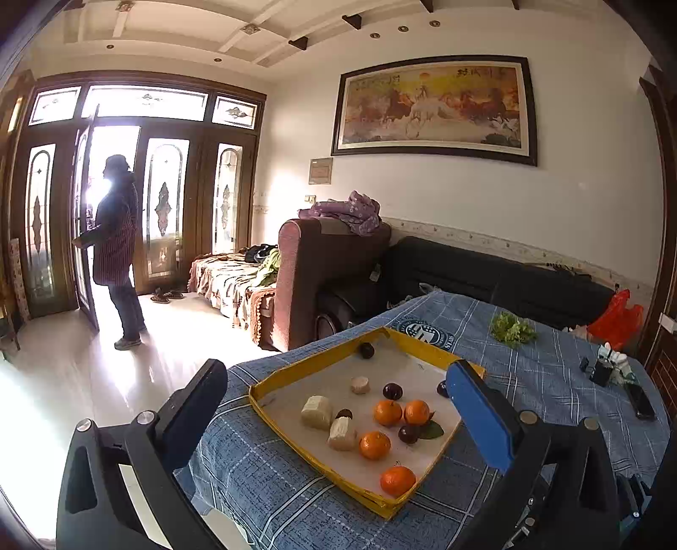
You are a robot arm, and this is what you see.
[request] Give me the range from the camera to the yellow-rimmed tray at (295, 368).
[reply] I'd say 36 cm.
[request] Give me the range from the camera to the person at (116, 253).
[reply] I'd say 120 cm.
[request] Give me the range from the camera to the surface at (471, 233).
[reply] I'd say 172 cm.
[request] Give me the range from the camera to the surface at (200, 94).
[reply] I'd say 218 cm.
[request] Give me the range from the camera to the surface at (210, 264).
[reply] I'd say 228 cm.
